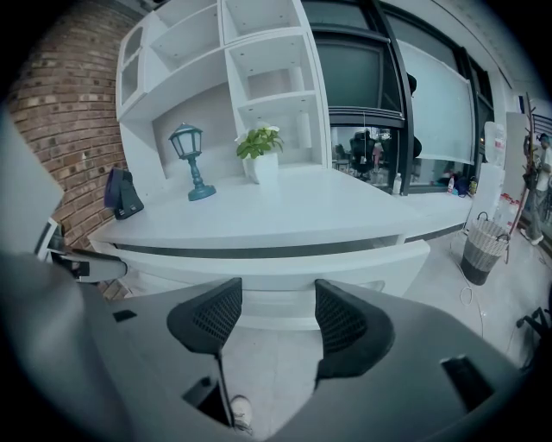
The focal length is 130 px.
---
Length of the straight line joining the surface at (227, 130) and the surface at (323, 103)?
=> about 56.0 centimeters
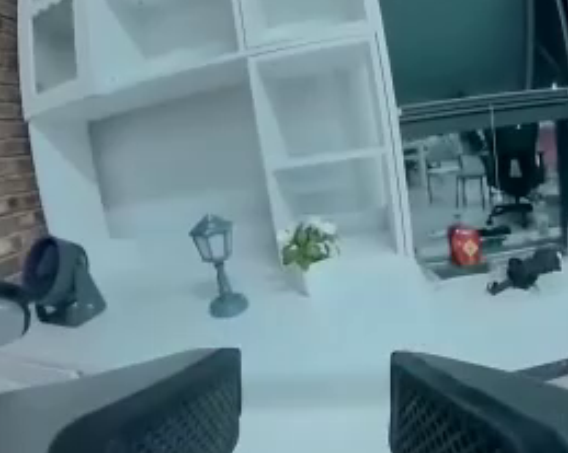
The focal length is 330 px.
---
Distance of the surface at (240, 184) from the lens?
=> about 107.5 centimeters
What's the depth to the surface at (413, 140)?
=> about 120.1 centimeters
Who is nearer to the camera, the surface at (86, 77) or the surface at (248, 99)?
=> the surface at (86, 77)
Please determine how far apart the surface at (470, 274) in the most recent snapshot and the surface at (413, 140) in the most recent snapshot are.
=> about 60.2 centimeters
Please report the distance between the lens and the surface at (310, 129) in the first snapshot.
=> about 49.9 centimeters
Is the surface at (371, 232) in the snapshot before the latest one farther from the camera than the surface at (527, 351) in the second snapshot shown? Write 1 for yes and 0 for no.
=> 0
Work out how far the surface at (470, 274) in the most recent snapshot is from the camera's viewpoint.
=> about 124.3 centimeters
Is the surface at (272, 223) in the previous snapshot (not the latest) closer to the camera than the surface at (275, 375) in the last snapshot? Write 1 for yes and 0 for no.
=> 1
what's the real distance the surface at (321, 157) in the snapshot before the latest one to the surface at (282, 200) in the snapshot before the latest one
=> about 30.9 centimeters
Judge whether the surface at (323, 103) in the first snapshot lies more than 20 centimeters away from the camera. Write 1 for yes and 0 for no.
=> 1
